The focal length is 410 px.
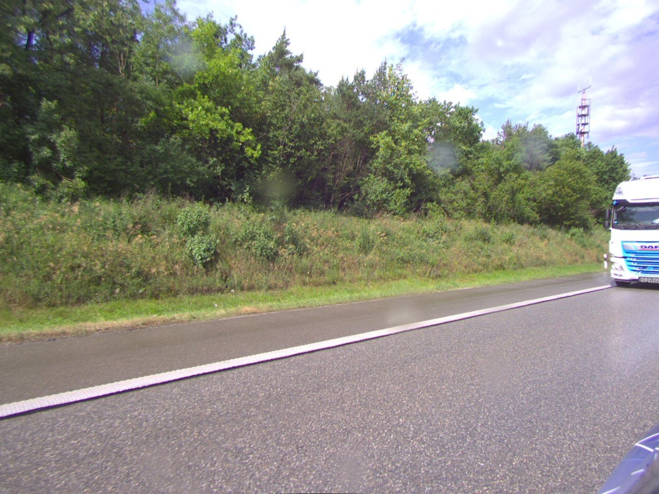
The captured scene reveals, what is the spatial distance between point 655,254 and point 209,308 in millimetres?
14712

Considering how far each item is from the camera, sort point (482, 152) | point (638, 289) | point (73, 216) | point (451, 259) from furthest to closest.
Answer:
point (482, 152)
point (451, 259)
point (638, 289)
point (73, 216)

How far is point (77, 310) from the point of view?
28.8 ft

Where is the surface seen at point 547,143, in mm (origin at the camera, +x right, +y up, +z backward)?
(25267, 11483, -47761)

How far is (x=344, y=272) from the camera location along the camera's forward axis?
15357mm

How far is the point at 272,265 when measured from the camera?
1359cm

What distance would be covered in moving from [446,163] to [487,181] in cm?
647

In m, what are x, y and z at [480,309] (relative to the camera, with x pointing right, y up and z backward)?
(3.42, -1.36, -9.36)

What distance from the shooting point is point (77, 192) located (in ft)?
43.8

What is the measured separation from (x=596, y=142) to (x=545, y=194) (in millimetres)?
38198

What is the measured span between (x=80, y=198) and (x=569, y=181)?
40009 mm

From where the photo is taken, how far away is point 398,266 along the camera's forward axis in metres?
17.3

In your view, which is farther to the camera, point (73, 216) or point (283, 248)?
point (283, 248)

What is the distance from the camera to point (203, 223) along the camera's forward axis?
1278 cm

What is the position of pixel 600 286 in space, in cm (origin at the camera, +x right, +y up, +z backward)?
(946, -134, -1453)

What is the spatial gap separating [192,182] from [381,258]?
8.43 meters

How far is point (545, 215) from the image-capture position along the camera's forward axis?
38.1 m

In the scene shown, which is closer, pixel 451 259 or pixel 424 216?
pixel 451 259

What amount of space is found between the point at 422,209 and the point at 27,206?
21.3 metres

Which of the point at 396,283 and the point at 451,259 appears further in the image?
the point at 451,259

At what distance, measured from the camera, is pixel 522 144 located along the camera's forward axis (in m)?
38.2

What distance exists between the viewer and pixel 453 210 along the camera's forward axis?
26.7 meters

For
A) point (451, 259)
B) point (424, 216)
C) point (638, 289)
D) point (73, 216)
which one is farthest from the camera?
point (424, 216)
